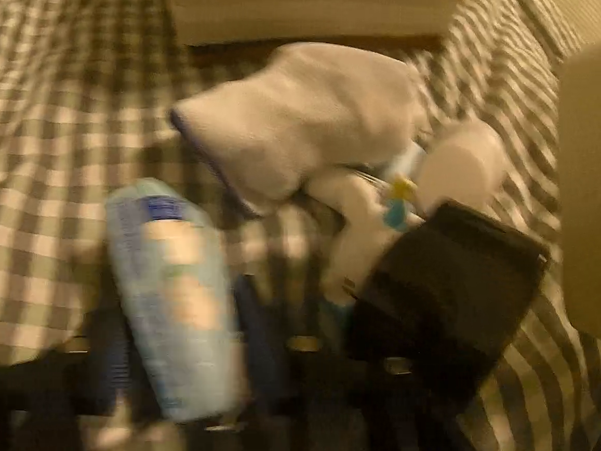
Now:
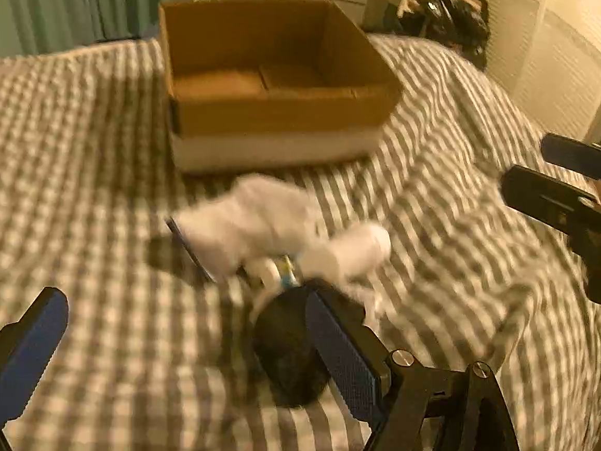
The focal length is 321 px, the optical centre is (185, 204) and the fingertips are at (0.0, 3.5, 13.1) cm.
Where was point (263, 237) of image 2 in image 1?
[342, 129]
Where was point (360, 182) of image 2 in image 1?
[437, 71]
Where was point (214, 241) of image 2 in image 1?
[254, 142]
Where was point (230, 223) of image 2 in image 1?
[281, 107]
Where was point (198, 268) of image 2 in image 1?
[228, 194]
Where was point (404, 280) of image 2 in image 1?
[520, 209]
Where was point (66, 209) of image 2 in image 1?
[16, 120]
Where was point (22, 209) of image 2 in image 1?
out of view
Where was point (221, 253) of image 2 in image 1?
[267, 162]
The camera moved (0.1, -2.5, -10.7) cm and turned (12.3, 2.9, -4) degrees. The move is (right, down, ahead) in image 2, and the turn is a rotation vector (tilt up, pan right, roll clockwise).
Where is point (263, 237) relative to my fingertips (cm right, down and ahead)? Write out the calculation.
In image 1: (342, 129)
Lens distortion: too large to triangulate
Estimated depth ≈ 22.7 cm
Right of the camera = (x - centre x) * depth / focal length = (263 - 185) * 22.7 / 321 = 5.5 cm
Down from the camera = (y - centre y) * depth / focal length = (237 - 204) * 22.7 / 321 = 2.3 cm
From the fingertips = (right, down, depth) - fingertips = (5.5, 2.3, 22.7) - (0.0, 3.5, 13.1) = (5.5, -1.2, 9.6) cm
Between the fingers? no
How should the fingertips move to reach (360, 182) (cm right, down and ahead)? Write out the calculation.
In image 1: (437, 71)
Lens distortion: too large to triangulate
Estimated depth ≈ 30.0 cm
Right of the camera ≈ 18.4 cm
Down from the camera ≈ -2.3 cm
From the fingertips = (right, down, depth) - fingertips = (18.4, -2.3, 30.0) - (0.0, 3.5, 13.1) = (18.4, -5.8, 16.9) cm
Between the fingers? no
